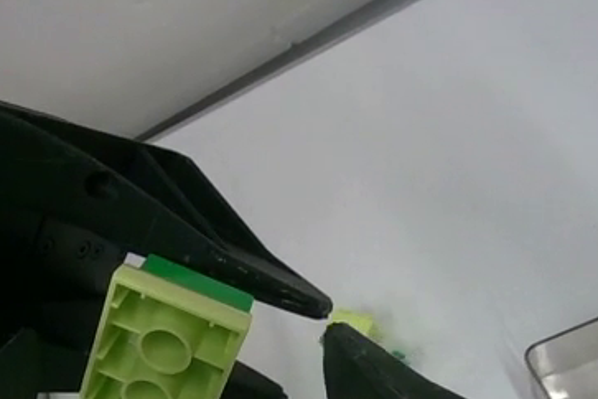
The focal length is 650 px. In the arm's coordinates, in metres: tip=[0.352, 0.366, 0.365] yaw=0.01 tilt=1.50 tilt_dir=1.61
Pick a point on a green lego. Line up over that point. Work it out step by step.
Green lego: pixel (165, 348)
Going straight down, the gripper lands at: (192, 350)
Error right in the image ≈ -0.006 m
Error up in the image ≈ 0.001 m
Image right, in the arm's axes = (cos(yaw), sin(yaw)) = (cos(0.01), sin(0.01)) = (1.000, 0.010)
Image up, in the arm's axes = (-sin(yaw), cos(yaw)) = (-0.010, 1.000)
Move = error right × image right + error up × image up = -0.006 × (1.000, 0.010) + 0.001 × (-0.010, 1.000) = (-0.006, 0.001) m
Goal = tip + move = (0.352, 0.366) + (-0.006, 0.001) = (0.346, 0.367) m
Length of the move = √((-0.006)² + 0.001²) = 0.006 m
Already lined up (within 0.02 m)? 0.006 < 0.02, so yes
